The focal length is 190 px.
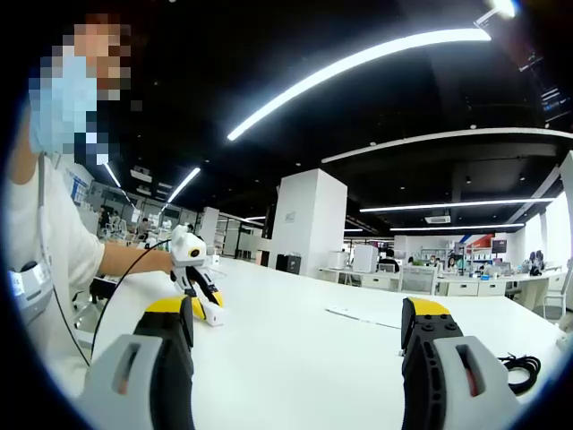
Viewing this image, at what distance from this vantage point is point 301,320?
42.6cm

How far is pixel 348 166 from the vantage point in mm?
3564

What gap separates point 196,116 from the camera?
2.49 meters

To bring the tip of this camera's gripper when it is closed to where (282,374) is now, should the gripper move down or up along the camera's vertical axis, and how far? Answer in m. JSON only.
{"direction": "down", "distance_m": 0.148}

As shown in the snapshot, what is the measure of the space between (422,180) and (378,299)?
3.73 metres

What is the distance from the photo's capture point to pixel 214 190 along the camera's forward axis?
5.30 metres

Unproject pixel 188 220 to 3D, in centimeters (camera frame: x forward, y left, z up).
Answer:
(568.9, 372.0, -8.0)

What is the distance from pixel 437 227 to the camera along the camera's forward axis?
192.43 inches

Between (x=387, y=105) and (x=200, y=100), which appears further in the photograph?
(x=200, y=100)

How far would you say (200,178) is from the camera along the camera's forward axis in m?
4.71

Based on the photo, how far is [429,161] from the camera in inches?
108.23

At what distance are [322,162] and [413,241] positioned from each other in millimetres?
4060

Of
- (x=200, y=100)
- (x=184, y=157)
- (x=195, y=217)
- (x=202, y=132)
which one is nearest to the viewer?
(x=200, y=100)

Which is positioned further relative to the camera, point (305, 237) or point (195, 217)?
point (195, 217)

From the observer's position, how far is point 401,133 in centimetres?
236.9

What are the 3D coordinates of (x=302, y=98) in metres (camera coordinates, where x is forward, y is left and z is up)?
(2.158, -0.059, 1.588)

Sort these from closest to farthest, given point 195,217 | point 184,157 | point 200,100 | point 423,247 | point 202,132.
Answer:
point 200,100
point 202,132
point 184,157
point 423,247
point 195,217

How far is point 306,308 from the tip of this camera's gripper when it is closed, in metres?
0.47

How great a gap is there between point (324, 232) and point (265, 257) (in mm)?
1466

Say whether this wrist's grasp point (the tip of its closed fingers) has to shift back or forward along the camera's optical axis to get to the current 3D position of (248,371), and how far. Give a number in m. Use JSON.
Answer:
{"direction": "forward", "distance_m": 0.050}

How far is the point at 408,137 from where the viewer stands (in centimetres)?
237.8

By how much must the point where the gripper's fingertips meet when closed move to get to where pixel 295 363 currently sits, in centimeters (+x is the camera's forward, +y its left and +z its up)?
(9.1, 1.4, -15.7)

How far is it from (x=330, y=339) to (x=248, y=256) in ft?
15.77

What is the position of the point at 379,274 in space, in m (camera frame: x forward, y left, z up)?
(2.420, -1.150, -0.792)

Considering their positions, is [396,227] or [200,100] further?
[396,227]

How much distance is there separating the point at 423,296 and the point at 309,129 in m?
2.72

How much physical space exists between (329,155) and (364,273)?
2.14 metres
